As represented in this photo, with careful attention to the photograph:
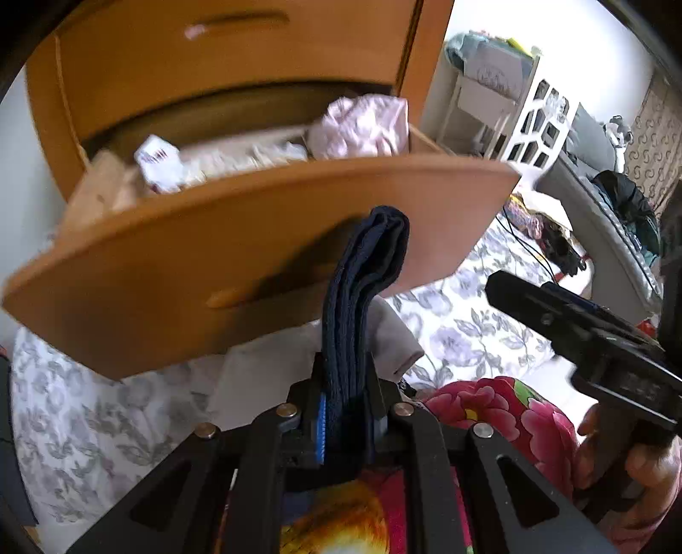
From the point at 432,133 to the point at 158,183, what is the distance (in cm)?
88.3

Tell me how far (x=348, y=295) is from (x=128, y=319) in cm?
13.6

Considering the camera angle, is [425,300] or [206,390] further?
[425,300]

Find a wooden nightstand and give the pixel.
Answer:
(222,64)

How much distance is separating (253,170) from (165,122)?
12.29 inches

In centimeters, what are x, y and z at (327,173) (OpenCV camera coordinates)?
(-0.6, -5.4, 10.9)

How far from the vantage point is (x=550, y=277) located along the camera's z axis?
0.499 m

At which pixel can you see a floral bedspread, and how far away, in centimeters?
(465, 324), 39.4 centimeters

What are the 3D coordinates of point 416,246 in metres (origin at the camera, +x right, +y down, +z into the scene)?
(0.058, -0.035, 0.192)

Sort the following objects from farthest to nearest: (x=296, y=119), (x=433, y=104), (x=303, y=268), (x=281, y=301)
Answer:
(x=433, y=104) > (x=296, y=119) > (x=281, y=301) > (x=303, y=268)

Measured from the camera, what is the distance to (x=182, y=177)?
0.695 ft

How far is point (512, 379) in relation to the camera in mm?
173

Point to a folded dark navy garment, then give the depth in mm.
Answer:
[362,294], 106 mm

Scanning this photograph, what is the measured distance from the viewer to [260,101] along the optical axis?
0.292m

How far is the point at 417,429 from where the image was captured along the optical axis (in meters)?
0.066

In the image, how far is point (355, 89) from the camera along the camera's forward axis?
314 millimetres

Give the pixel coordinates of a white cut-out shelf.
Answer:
(541, 124)

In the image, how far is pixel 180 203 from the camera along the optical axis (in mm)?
89

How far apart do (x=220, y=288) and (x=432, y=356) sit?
312 millimetres

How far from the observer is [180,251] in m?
0.106

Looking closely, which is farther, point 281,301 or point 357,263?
point 281,301
